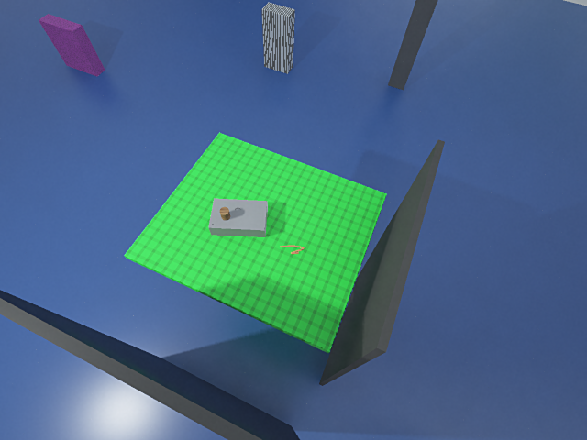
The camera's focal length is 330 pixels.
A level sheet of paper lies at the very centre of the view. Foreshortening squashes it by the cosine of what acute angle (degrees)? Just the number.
30
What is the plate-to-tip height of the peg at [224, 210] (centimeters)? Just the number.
3.8
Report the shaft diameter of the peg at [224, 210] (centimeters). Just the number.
3.1
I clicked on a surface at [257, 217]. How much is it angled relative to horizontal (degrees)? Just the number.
0
